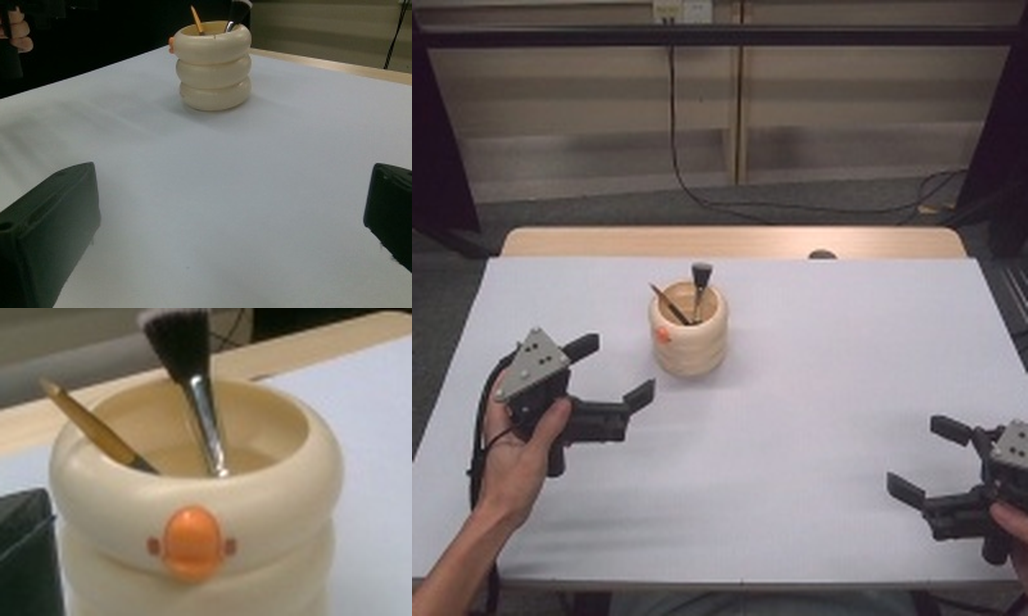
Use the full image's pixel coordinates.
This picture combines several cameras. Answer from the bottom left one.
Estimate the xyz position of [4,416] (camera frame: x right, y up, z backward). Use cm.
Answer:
(-14.1, 3.3, -50.1)

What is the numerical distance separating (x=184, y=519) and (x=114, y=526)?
0.077 ft

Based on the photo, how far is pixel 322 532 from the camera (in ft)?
0.772

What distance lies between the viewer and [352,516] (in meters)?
0.351

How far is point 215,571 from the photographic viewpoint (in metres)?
0.204

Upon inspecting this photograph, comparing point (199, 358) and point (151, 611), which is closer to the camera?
point (151, 611)

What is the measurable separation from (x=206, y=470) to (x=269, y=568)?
0.074 m

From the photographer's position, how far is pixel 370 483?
0.381 meters

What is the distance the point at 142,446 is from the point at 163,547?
79 millimetres

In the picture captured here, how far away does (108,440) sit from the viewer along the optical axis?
0.209 metres

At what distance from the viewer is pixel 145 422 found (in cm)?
26.9

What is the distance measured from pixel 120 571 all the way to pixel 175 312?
98 mm

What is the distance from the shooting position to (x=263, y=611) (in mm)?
225

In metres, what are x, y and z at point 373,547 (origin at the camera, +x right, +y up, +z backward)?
(0.086, -0.044, -0.329)

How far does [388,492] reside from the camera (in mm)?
372
